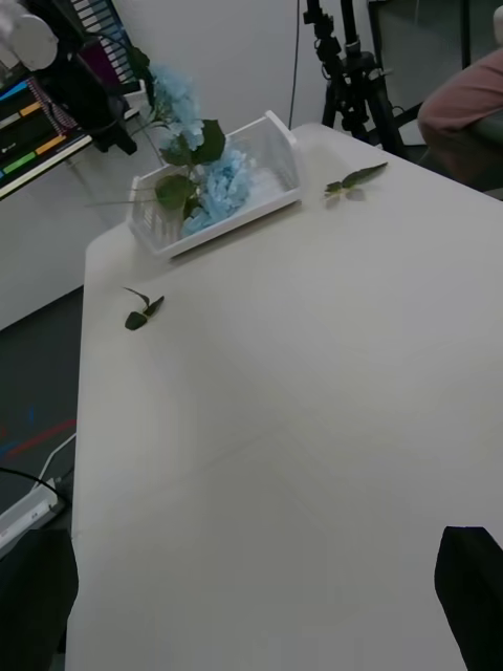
how far the spot at (328, 136) from the blue flowers near (224, 177)
(in cm) 34.3 cm
Tell me: the spot at (328, 136) or the monitor near (31, 115), which is nearer the camera? The spot at (328, 136)
Am I right that the blue flowers near (224, 177) is closer to the camera than the spot at (57, 176), or not? Yes
What's the range from the camera to the spot at (173, 407) (cm)? 57.8 cm
What distance separates the spot at (122, 519) from the camera (cm)? 48.2 cm
Assess if the spot at (320, 33) is at a larger distance from the camera than the spot at (363, 100). No
Is the spot at (450, 305) less than 90 cm out from the lens? Yes
Find the real distance, not the image one, between the spot at (173, 407) and the monitor near (31, 115). (in cm) 191.0 cm
